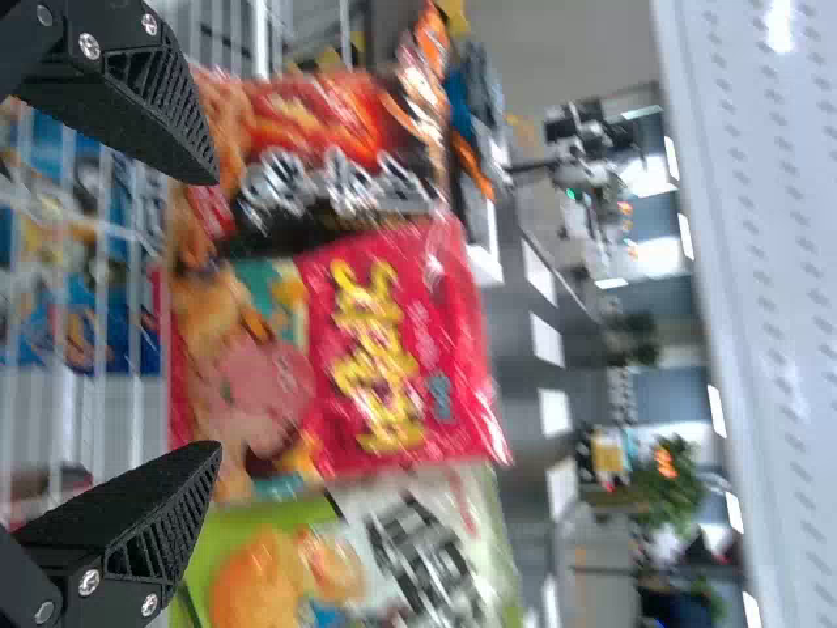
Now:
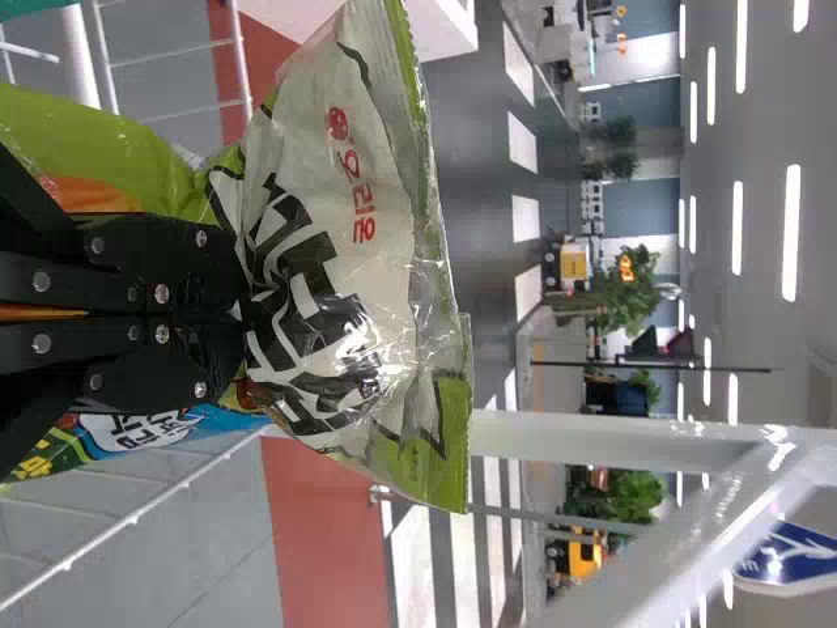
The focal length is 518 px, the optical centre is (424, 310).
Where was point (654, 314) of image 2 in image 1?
[700, 511]
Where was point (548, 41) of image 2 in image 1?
[563, 248]
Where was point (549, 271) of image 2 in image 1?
[583, 463]
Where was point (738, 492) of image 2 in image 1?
out of view
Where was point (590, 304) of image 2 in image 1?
[630, 500]
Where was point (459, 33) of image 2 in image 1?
[488, 275]
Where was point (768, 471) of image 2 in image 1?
out of view
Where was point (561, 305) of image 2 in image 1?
[599, 501]
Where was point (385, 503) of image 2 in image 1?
out of view
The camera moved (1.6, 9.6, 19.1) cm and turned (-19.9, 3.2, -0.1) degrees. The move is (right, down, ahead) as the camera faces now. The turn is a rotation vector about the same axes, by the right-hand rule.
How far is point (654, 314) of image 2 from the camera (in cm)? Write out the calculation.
In image 1: (700, 511)
Lens distortion: small
Without the rotation = (700, 511) rotated by (19.9, -3.2, 0.1) degrees = (647, 320)
Shift in x = 647 - 654 = -7 px, too small to triangulate
Depth by eye ≈ 714.0 cm
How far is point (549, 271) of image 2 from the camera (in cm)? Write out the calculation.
In image 1: (583, 463)
Lens distortion: small
Without the rotation = (583, 463) rotated by (19.9, -3.2, 0.1) degrees = (546, 278)
Shift in y = 278 - 271 = 7 px, too small to triangulate
Depth by eye ≈ 740.2 cm
